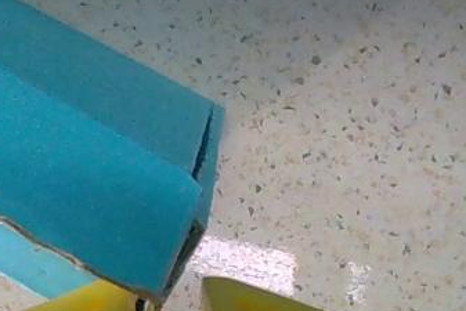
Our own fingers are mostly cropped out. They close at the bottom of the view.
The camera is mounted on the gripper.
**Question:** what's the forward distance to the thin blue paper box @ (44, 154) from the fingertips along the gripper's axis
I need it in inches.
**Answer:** 0.4 inches

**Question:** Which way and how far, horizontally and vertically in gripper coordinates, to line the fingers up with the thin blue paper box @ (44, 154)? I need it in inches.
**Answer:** left: 0.8 inches, up: 1.0 inches

